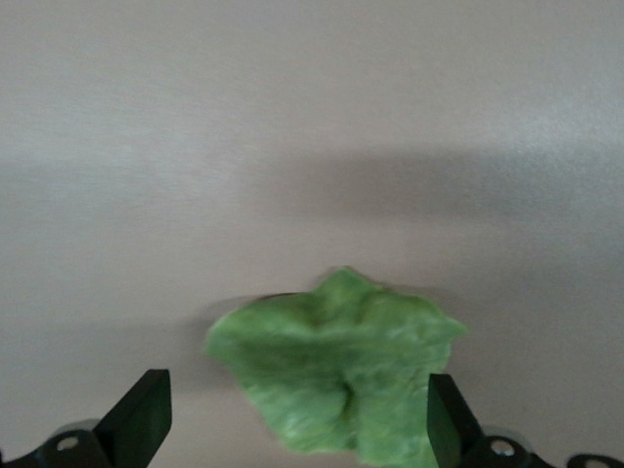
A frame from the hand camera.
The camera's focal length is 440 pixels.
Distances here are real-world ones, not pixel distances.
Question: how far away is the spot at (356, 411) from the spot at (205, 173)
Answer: about 13.5 centimetres

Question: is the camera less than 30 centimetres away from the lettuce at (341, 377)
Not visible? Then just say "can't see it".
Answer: yep

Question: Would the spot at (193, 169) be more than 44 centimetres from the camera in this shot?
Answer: nope

